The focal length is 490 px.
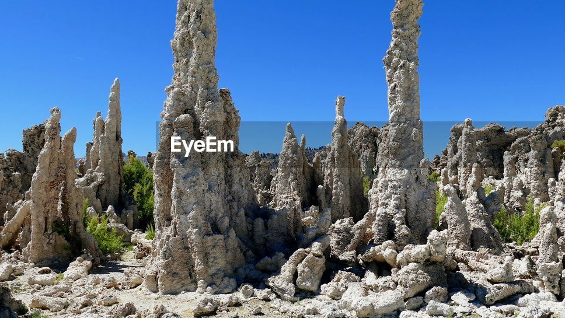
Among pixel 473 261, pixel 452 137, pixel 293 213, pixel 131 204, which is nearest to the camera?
pixel 473 261

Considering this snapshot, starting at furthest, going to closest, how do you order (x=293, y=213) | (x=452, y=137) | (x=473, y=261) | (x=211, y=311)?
(x=452, y=137) → (x=293, y=213) → (x=473, y=261) → (x=211, y=311)

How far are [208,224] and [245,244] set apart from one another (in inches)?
52.1

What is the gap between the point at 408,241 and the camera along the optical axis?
1090 centimetres

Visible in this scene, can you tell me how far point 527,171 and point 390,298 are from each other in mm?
11836

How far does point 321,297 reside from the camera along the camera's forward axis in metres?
9.31

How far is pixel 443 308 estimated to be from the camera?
823 centimetres

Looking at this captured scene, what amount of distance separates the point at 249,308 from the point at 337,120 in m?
9.12

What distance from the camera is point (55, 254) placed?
493 inches

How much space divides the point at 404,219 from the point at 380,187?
1.05 m

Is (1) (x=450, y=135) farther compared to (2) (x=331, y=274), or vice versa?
(1) (x=450, y=135)

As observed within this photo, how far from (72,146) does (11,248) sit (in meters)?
3.50

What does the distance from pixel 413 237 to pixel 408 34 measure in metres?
4.98

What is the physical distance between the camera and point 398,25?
12319 millimetres

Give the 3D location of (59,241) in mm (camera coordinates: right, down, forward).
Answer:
(-5874, 2164, 12696)

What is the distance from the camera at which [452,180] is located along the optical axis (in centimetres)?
2325

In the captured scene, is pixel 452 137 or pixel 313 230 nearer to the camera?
pixel 313 230

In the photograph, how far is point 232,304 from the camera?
8975mm

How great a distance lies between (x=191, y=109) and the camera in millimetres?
11116

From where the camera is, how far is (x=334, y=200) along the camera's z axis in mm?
16091

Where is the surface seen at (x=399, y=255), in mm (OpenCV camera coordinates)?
(2224, 1842, 9397)

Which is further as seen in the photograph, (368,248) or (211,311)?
(368,248)

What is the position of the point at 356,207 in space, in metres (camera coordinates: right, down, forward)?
(2.51, 1.64, 16.63)
